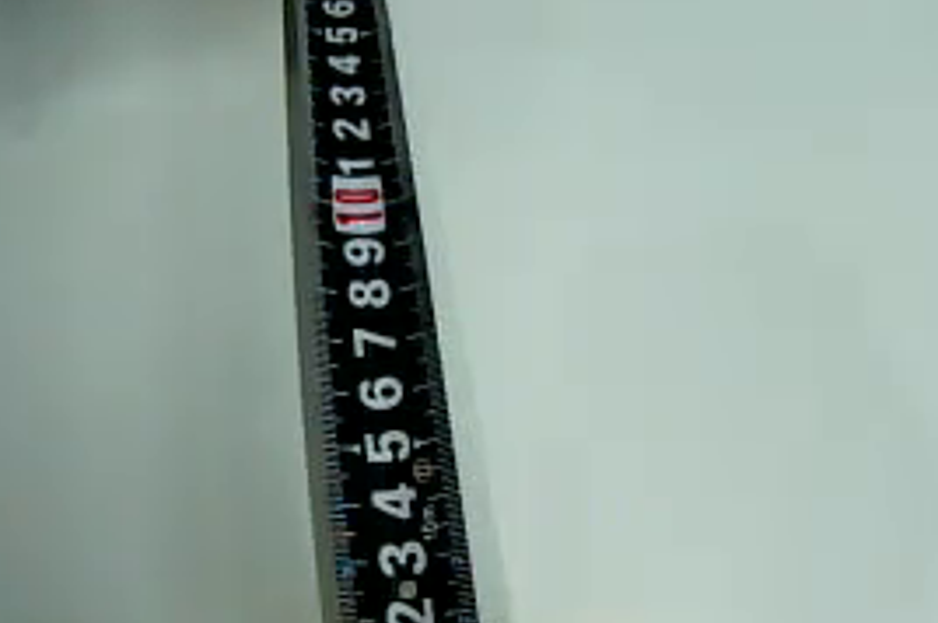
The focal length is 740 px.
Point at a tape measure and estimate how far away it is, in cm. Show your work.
Location: (376, 411)
Edges: (306, 341), (431, 325)
Size in the image = √((431 - 306)² + (341 - 325)²) = 126 px
Real size ≈ 2.2 cm
Depth = focal length · real size / size in the image = 740 · 2.2 / 126 = 12.9 cm
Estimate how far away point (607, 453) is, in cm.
14.2
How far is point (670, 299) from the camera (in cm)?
15.3
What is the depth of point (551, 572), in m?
0.134
